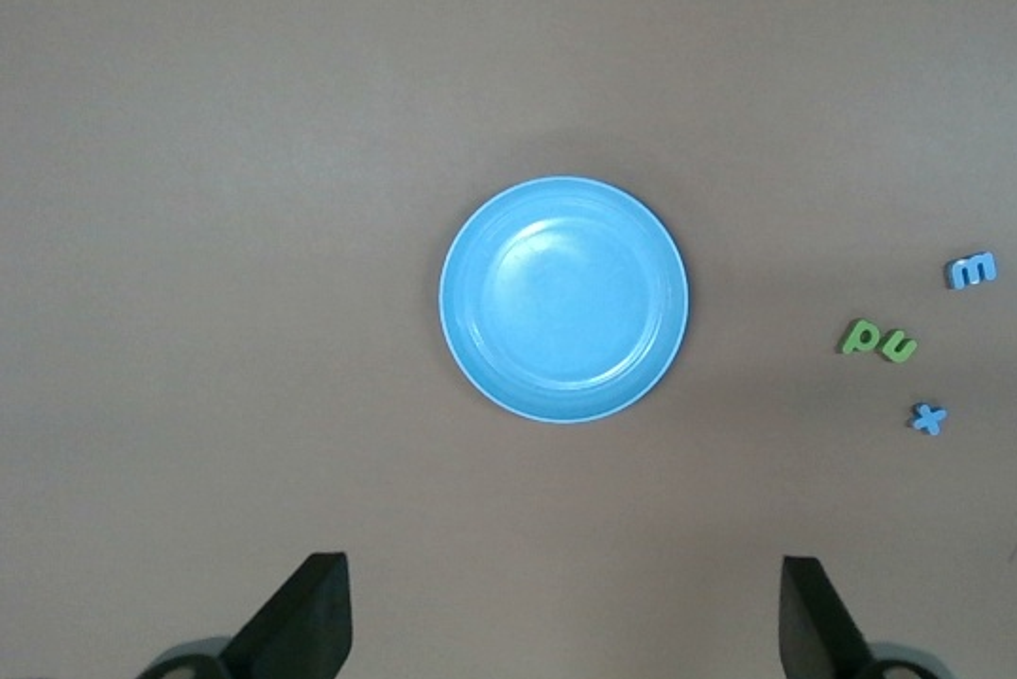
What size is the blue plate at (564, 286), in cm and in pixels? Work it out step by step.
Real span ≈ 19.9 cm
Edge pixels: (564, 176), (564, 422)
Apparent span = 422 - 176 = 246 px
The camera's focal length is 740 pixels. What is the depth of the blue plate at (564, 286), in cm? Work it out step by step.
Distance = focal length * real span / apparent span = 740 * 19.9 / 246 = 59.9 cm
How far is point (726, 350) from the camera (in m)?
0.625
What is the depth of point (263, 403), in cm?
61.9
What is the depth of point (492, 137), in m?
0.593
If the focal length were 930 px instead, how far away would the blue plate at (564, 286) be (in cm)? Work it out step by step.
Distance = focal length * real span / apparent span = 930 * 19.9 / 246 = 75.2 cm
